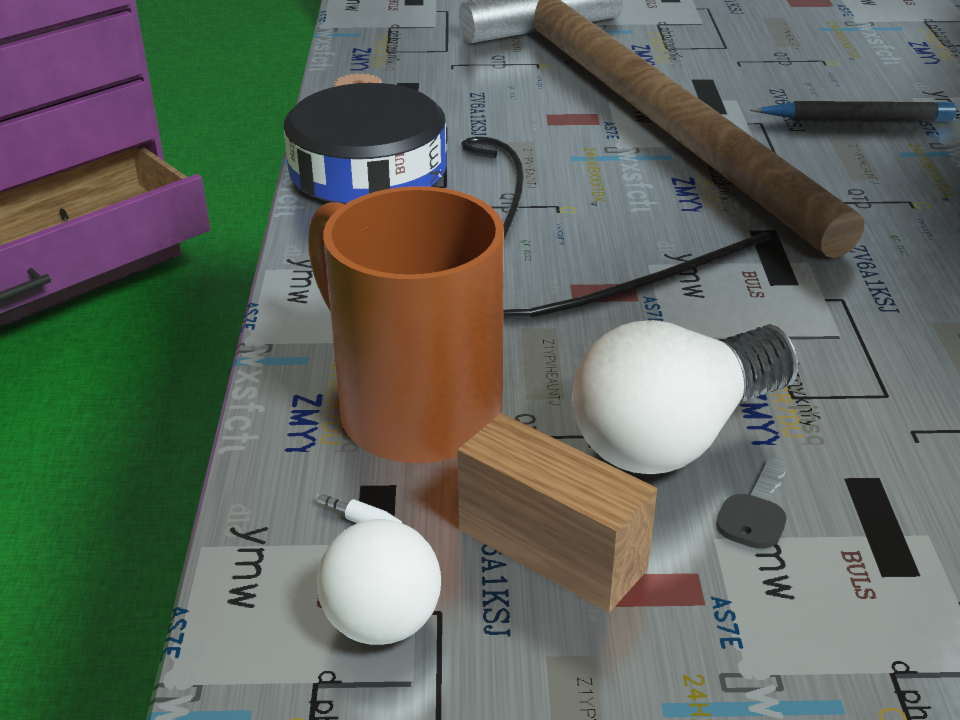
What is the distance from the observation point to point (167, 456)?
1.421 metres

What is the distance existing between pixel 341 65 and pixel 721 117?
0.841 ft

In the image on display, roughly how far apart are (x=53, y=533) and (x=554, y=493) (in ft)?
3.477

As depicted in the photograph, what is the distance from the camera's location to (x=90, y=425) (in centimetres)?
146.7

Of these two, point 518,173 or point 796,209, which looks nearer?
point 796,209

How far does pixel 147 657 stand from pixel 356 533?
88.6 cm

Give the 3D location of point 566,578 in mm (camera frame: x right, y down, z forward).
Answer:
(29, 74, 407)

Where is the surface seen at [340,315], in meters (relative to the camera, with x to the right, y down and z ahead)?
(-0.051, -0.016, 0.438)

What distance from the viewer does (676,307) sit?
1.793 feet

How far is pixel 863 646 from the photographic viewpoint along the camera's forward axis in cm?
39.0

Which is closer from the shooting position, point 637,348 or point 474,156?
point 637,348

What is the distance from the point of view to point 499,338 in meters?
0.455

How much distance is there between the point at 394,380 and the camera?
0.439 metres

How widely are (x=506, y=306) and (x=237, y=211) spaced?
4.621 ft

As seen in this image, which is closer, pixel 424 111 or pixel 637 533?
pixel 637 533

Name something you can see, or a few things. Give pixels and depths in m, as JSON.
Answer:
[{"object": "plug", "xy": [355, 509], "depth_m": 0.432}, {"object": "ball", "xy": [378, 581], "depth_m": 0.367}]

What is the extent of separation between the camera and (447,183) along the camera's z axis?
64.1 centimetres

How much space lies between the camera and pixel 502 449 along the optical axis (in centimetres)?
41.1
